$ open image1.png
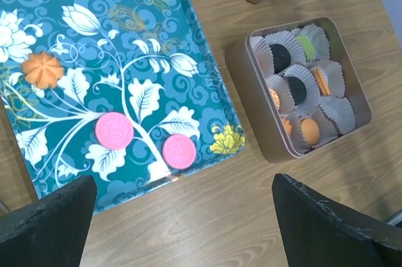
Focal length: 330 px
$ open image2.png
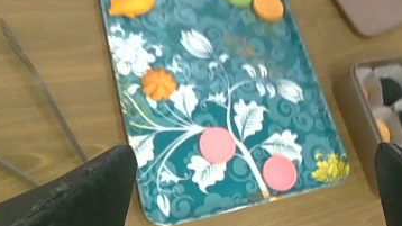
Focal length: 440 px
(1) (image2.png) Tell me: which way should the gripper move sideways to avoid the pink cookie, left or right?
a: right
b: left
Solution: b
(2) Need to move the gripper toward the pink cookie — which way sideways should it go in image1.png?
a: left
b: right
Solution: a
